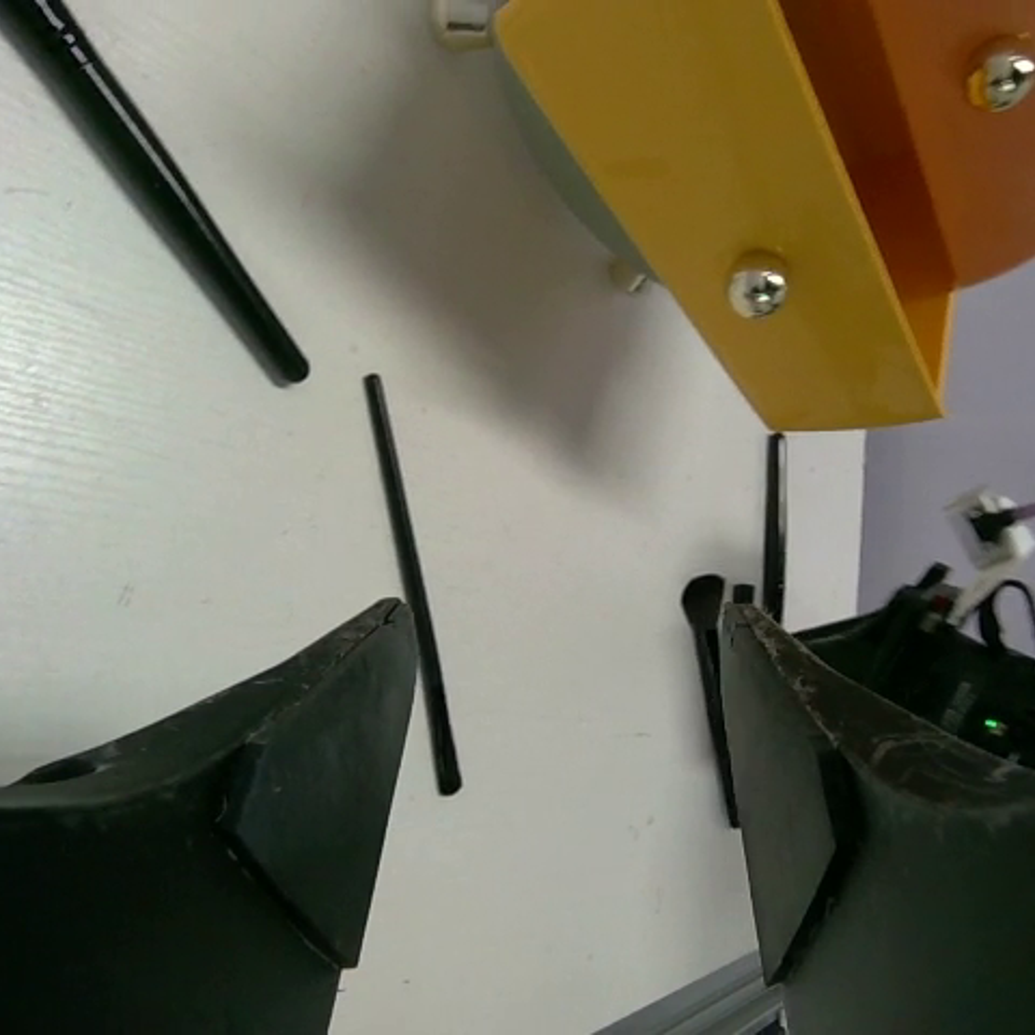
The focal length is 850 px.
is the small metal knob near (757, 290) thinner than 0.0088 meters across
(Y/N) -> N
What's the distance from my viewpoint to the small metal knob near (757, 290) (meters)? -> 0.289
